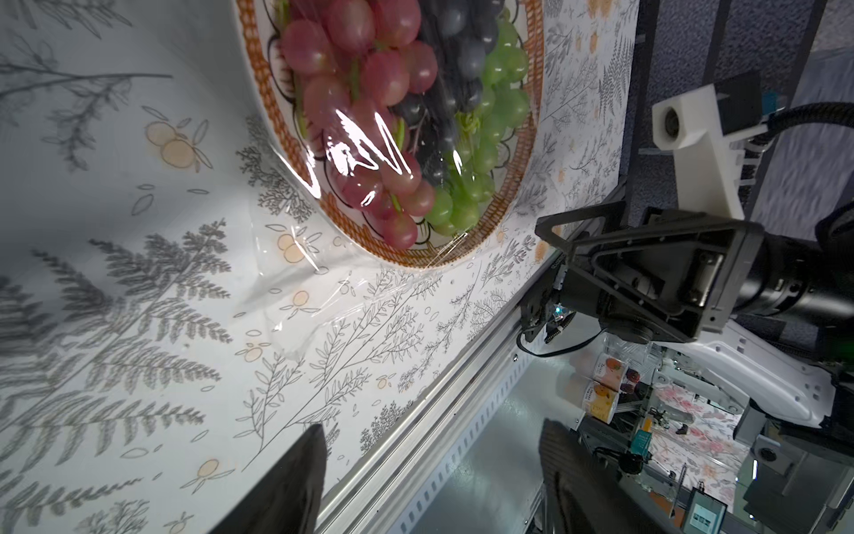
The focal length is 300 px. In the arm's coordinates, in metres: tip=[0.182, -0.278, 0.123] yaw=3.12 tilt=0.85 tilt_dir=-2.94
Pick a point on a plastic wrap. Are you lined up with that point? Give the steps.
Plastic wrap: at (360, 152)
Spot straight below the gripper: (287, 323)
Error right in the image ≈ 0.022 m
Error up in the image ≈ 0.081 m
Image right, in the arm's axes = (cos(yaw), sin(yaw)) = (cos(3.12), sin(3.12)) = (-1.000, 0.022)
Image up, in the arm's axes = (-sin(yaw), cos(yaw)) = (-0.022, -1.000)
Move = error right × image right + error up × image up = 0.022 × (-1.000, 0.022) + 0.081 × (-0.022, -1.000) = (-0.024, -0.081) m
Goal = tip + move = (0.182, -0.278) + (-0.024, -0.081) = (0.158, -0.359) m
Distance to move = √((-0.024)² + (-0.081)²) = 0.084 m
Lined up (within 0.02 m)? 0.084 ≥ 0.02, so no
